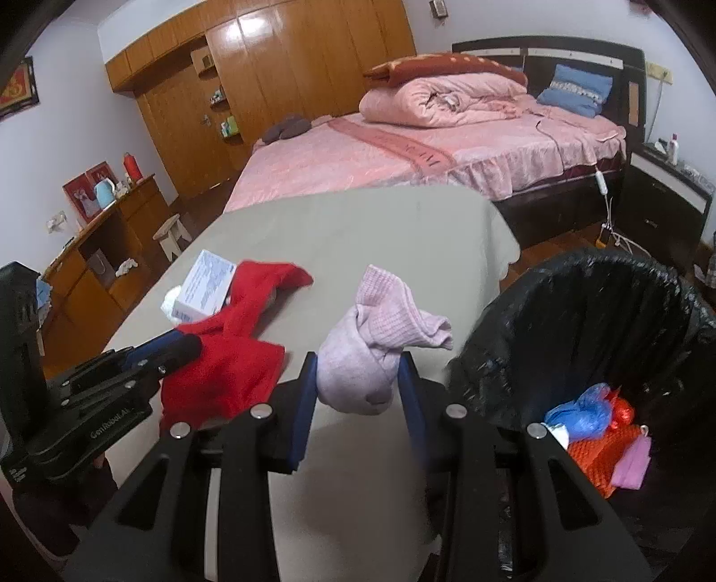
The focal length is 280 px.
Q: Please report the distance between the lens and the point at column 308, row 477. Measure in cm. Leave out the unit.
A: 15.8
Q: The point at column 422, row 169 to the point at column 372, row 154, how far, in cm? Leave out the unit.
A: 20.3
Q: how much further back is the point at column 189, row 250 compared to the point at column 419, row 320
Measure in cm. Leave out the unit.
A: 39.5
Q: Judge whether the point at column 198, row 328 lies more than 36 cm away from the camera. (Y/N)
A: N
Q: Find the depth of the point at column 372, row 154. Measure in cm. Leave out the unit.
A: 81.5
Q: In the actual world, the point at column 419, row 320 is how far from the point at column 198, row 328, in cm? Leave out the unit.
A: 24.5
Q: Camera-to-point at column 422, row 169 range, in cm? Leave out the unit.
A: 70.4
